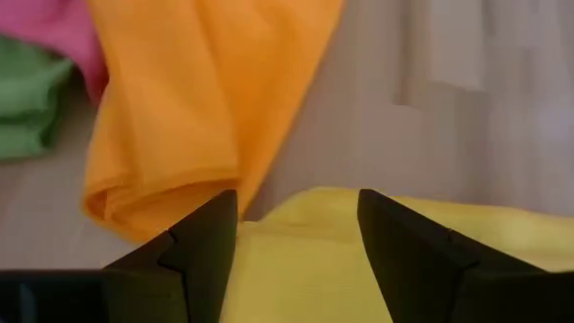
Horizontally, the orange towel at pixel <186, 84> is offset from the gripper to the left.
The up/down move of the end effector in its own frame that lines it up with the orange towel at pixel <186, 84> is 2.9 centimeters up.
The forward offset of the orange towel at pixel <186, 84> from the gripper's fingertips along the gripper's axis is 6.0 centimeters.
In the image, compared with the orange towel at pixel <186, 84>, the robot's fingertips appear lower.
